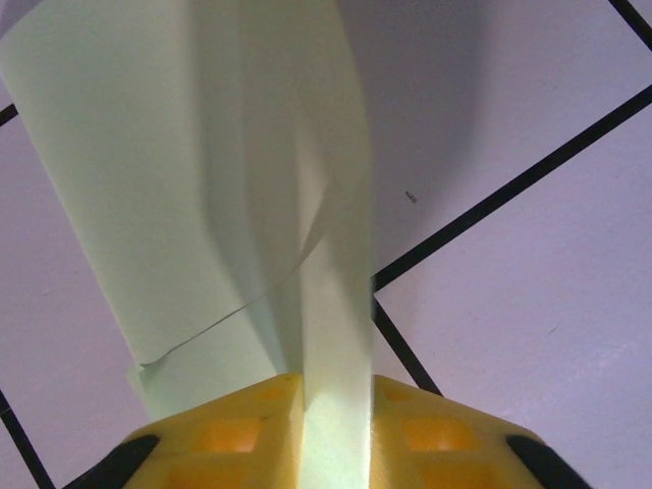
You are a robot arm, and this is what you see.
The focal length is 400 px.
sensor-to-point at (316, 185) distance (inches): 4
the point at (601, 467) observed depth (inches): 4
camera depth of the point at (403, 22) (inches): 4
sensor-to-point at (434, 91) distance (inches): 4
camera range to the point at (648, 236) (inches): 4
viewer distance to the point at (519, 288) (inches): 4
